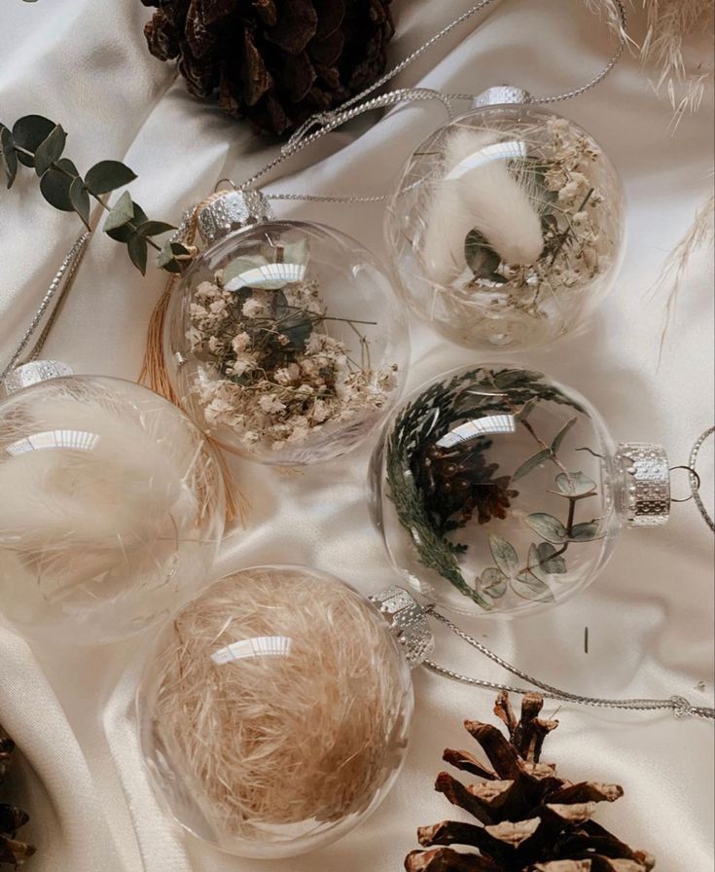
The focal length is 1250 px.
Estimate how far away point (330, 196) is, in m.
0.416
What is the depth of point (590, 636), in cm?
40.8
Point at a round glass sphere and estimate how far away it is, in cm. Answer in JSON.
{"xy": [274, 712], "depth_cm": 32.9}
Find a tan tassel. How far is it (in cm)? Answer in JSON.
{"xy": [165, 386], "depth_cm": 40.0}
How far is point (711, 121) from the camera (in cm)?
41.9
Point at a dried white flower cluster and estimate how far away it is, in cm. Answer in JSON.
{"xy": [276, 365], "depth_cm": 35.5}
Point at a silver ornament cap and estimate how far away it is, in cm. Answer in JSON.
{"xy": [406, 623], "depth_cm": 37.3}
